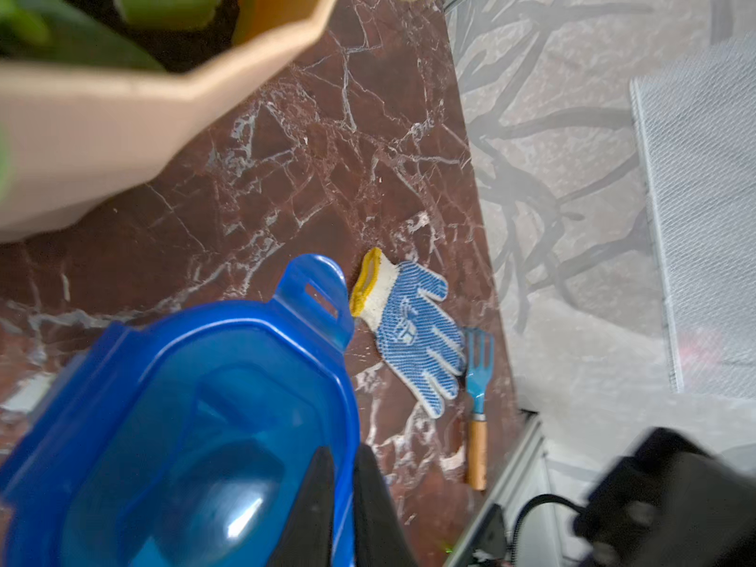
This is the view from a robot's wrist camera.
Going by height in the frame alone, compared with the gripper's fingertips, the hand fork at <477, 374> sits higher.
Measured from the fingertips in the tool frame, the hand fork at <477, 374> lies 186 mm to the right, 211 mm down and 270 mm forward.
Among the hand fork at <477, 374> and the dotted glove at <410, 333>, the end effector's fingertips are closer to the dotted glove.
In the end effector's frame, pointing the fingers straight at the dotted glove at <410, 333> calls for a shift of 79 mm to the right and 121 mm down.
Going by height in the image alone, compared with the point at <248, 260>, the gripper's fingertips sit lower.
